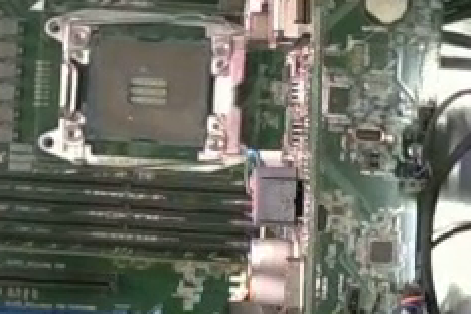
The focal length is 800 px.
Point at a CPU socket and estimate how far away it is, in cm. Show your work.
Position in the image: (149, 77)
Endpoints: (60, 85), (237, 95)
Apparent size = √((237 - 60)² + (95 - 85)²) = 177 px
True size ≈ 8.6 cm
Depth = focal length · true size / apparent size = 800 · 8.6 / 177 = 38.9 cm
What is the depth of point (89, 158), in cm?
38.9
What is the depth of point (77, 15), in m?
0.385
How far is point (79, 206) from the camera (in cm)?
39.0
